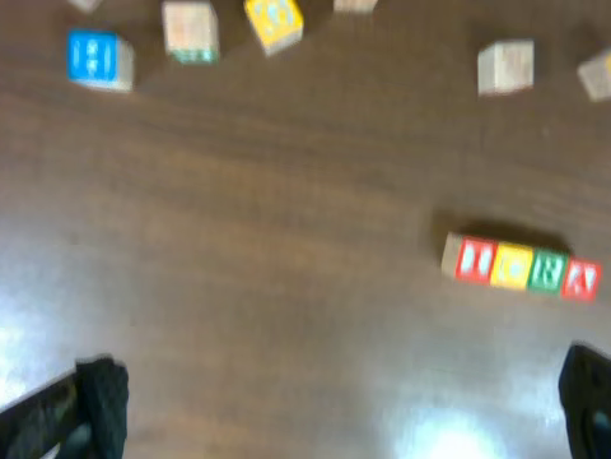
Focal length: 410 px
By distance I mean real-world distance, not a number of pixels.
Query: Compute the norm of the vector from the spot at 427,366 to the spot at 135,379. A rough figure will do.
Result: 246 millimetres
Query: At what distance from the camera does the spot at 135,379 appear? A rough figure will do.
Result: 348 millimetres
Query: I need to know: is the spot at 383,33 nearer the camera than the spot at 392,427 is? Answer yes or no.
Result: yes
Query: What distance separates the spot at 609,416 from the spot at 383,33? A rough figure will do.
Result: 304 millimetres
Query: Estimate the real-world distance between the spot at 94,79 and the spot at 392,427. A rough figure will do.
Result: 361 millimetres
